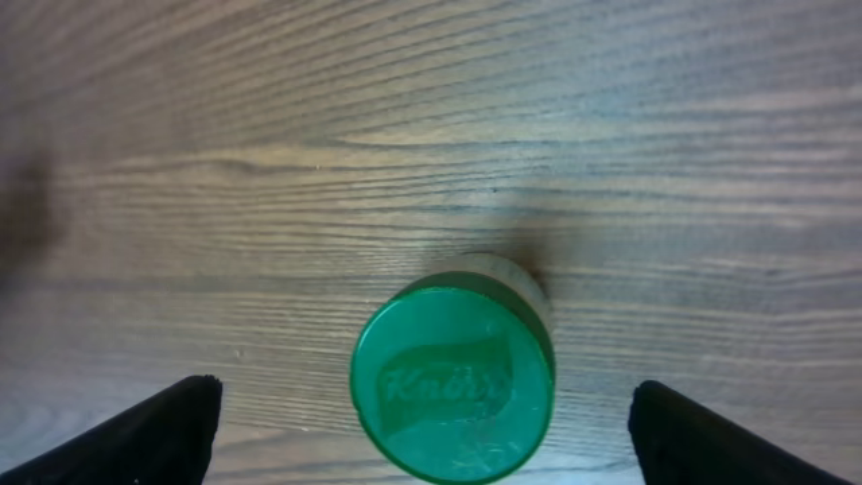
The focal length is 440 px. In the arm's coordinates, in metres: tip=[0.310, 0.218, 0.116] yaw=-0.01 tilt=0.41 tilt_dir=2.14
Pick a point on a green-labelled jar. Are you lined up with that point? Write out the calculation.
Green-labelled jar: pixel (453, 354)
Where the gripper would land: (455, 347)
Offset right in the image ≈ -0.001 m
Offset up in the image ≈ -0.003 m
Image right, in the arm's axes = (cos(yaw), sin(yaw)) = (cos(-0.01), sin(-0.01)) = (1.000, -0.010)
Image up, in the arm's axes = (-sin(yaw), cos(yaw)) = (0.010, 1.000)
Move = offset right × image right + offset up × image up = -0.001 × (1.000, -0.010) + (-0.003) × (0.010, 1.000) = (-0.001, -0.003) m
Target = tip + move = (0.310, 0.218) + (-0.001, -0.003) = (0.309, 0.215) m
Length of the move = √((-0.001)² + (-0.003)²) = 0.003 m
Lined up (within 0.02 m)? 0.003 < 0.02, so yes
